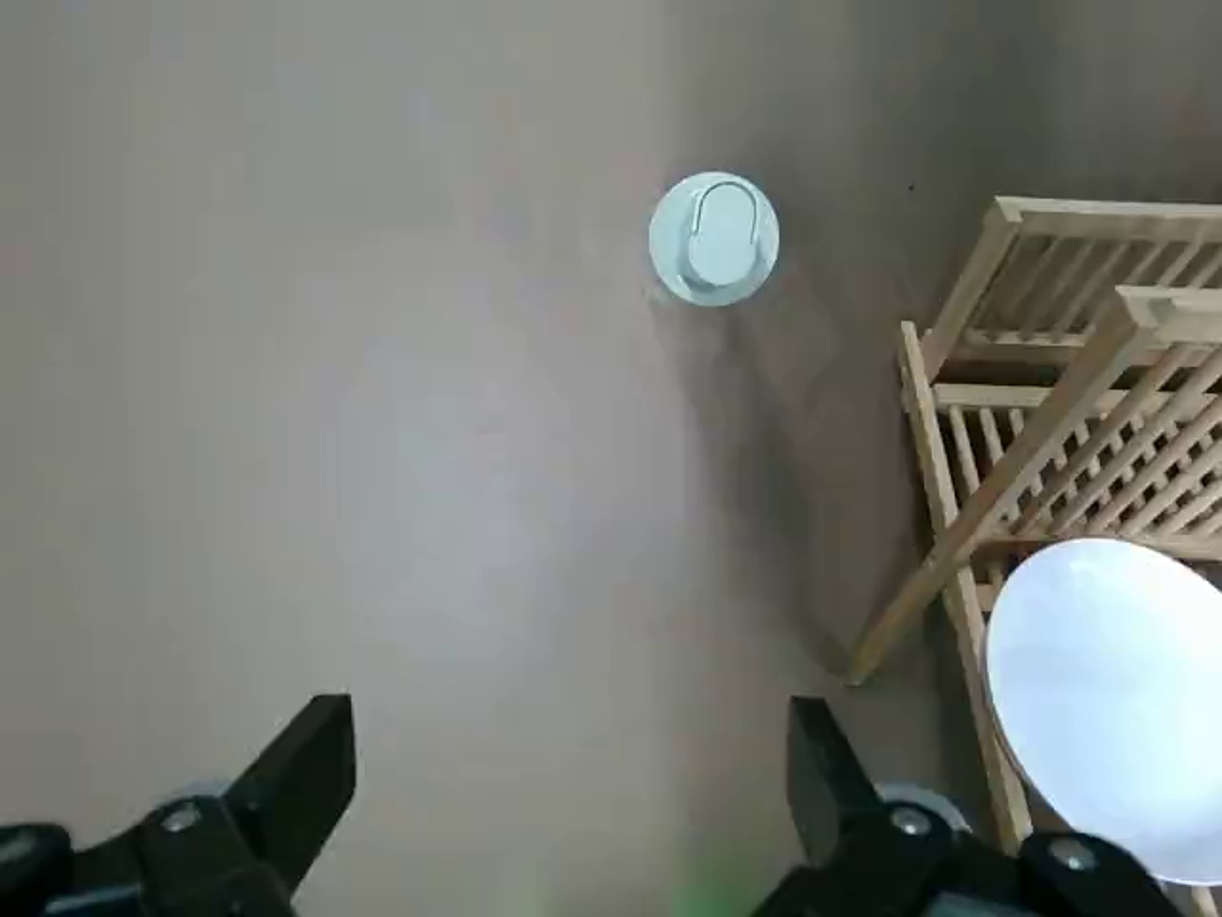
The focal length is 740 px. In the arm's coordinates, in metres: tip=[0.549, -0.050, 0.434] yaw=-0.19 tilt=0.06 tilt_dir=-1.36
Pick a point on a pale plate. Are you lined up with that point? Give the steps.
Pale plate: at (1108, 705)
Spot straight below the gripper: (600, 434)
Gap right in the image ≈ 0.297 m
Gap up in the image ≈ -0.136 m
Image right, in the arm's axes = (cos(yaw), sin(yaw)) = (cos(-0.19), sin(-0.19)) = (0.982, -0.189)
Image up, in the arm's axes = (-sin(yaw), cos(yaw)) = (0.189, 0.982)
Move = gap right × image right + gap up × image up = 0.297 × (0.982, -0.189) + (-0.136) × (0.189, 0.982) = (0.266, -0.190) m
New position = tip + move = (0.549, -0.050) + (0.266, -0.190) = (0.815, -0.240) m
Length of the move = √(0.266² + (-0.190)²) = 0.327 m
Lined up (within 0.02 m)? 0.327 ≥ 0.02, so no
